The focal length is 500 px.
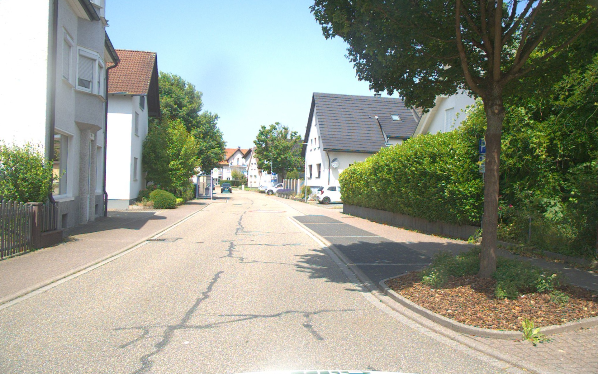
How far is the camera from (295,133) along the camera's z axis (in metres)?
77.9

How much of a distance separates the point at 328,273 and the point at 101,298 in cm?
393

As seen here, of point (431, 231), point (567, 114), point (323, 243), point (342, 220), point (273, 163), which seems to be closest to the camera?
point (567, 114)

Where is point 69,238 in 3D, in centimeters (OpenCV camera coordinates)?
(-638, 141, 1367)

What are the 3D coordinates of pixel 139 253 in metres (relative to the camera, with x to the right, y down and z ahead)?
(-3.79, 1.53, 11.59)

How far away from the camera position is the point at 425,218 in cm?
1752

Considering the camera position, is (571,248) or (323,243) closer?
(571,248)

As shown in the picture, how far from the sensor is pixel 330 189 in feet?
135

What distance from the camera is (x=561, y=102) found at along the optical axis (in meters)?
11.9

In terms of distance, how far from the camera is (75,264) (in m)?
9.79

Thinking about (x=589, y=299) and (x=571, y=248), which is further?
(x=571, y=248)

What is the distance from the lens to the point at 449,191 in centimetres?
1478

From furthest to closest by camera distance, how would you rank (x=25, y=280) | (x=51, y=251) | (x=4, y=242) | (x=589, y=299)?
(x=51, y=251)
(x=4, y=242)
(x=25, y=280)
(x=589, y=299)

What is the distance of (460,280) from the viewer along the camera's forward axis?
7352mm

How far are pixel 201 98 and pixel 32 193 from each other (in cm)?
4173

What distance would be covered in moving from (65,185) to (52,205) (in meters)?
3.51

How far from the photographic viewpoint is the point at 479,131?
14.2 metres

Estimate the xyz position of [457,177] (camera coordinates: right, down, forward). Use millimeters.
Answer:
(4413, -187, 14484)

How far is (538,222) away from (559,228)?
1218 millimetres

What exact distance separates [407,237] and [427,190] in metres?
1.92

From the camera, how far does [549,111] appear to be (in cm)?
1277

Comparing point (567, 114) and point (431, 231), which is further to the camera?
point (431, 231)

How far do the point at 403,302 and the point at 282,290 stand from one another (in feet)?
6.42
